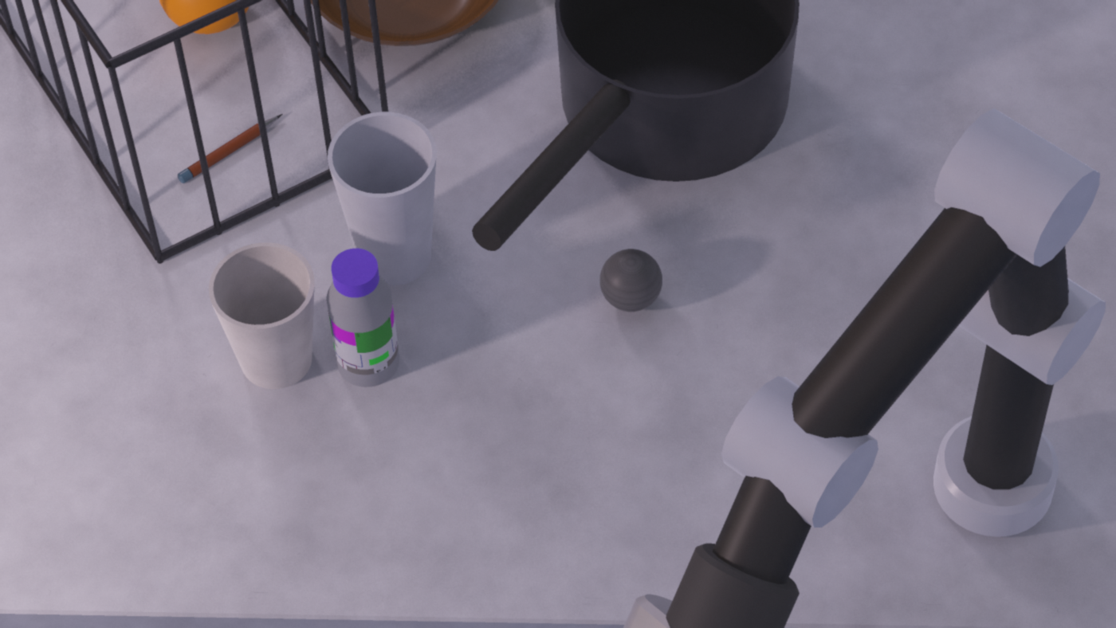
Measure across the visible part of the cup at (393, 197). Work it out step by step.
Actual size ~ 6.3 cm
Opposite edges: (338, 195), (433, 200)
Apparent size = sqrt((433 - 338)**2 + (200 - 195)**2) = 95 px
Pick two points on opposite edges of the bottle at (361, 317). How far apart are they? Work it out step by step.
Actual size ~ 4.1 cm
Opposite edges: (330, 322), (393, 312)
Apparent size = sqrt((393 - 330)**2 + (322 - 312)**2) = 64 px
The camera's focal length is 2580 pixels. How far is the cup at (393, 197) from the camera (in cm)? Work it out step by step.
Depth = focal length * actual size / apparent size = 2580 * 6.3 / 95 = 171.1 cm
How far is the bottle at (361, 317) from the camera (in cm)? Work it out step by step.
Depth = focal length * actual size / apparent size = 2580 * 4.1 / 64 = 165.3 cm
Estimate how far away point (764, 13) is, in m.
1.87
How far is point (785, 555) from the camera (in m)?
1.41
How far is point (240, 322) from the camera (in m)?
1.66
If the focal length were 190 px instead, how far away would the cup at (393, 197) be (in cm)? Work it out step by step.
Depth = focal length * actual size / apparent size = 190 * 6.3 / 95 = 12.6 cm
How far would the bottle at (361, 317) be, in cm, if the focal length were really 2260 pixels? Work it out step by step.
Depth = focal length * actual size / apparent size = 2260 * 4.1 / 64 = 144.8 cm
